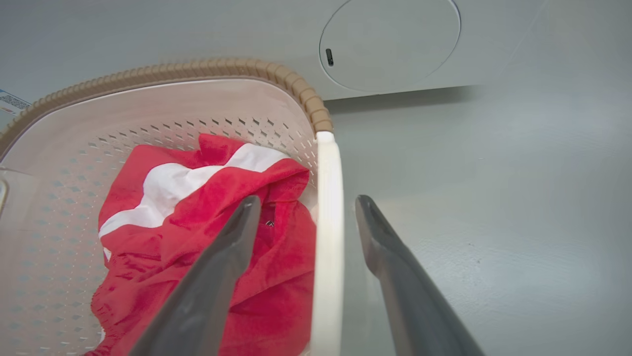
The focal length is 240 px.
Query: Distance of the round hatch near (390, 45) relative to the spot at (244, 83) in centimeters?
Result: Roughly 12.4 centimeters
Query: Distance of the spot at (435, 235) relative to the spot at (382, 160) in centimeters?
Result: Roughly 9.4 centimeters
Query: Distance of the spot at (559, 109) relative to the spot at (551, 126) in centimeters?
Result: Roughly 2.2 centimeters
